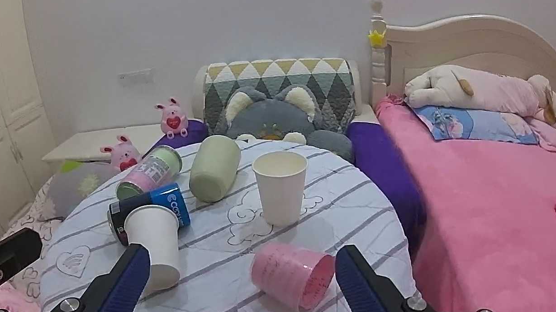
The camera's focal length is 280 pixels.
Question: Suppose the pink cup at [297, 276] were placed in the white paper cup at [285, 164]'s spot. Would it appear smaller in the camera image than it does now?
Answer: yes

Question: Applying a synthetic depth-of-field filter focused right near the lens, which would lose less detail, the pink cup at [297, 276] or the white paper cup at [285, 164]?
Answer: the pink cup

